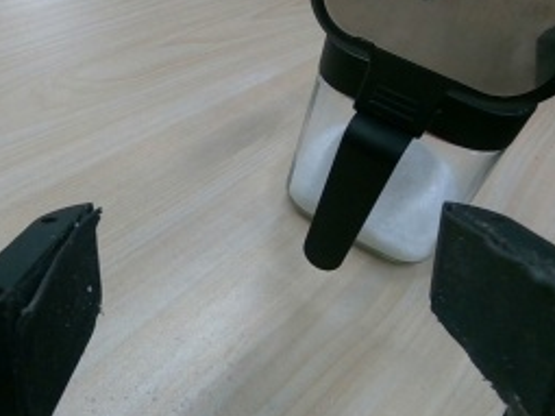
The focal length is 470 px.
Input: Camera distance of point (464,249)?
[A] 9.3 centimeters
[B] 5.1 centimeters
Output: A
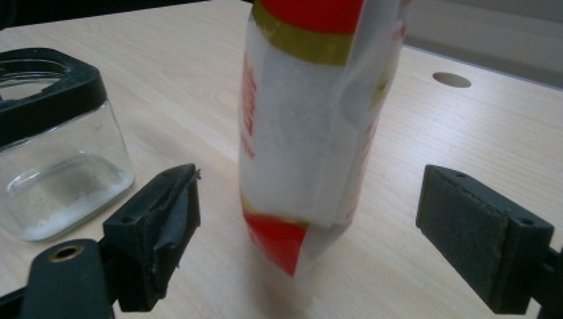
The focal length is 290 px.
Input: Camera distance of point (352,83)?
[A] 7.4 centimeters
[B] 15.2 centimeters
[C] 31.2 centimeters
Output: A
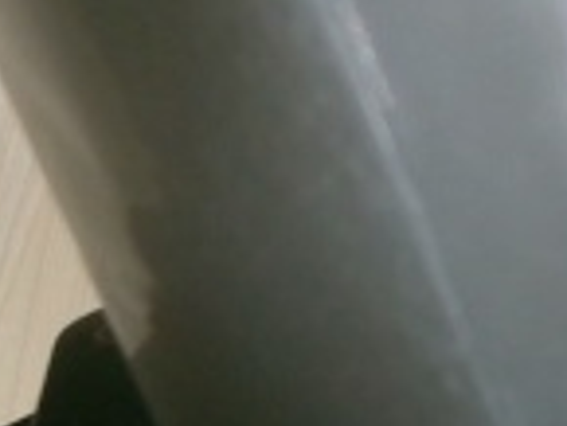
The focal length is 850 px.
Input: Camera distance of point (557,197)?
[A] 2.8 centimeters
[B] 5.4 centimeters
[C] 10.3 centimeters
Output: B
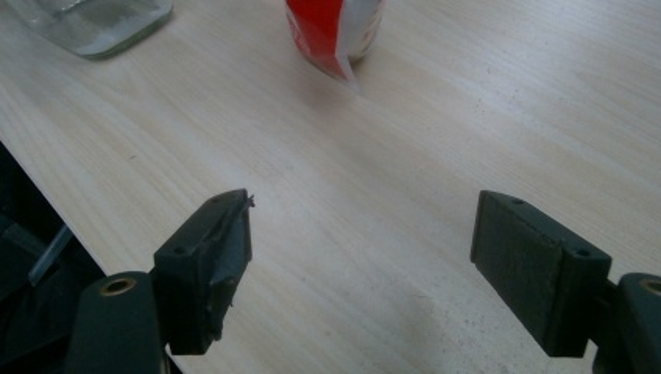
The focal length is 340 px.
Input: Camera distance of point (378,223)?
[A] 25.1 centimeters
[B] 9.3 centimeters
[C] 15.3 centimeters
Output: C
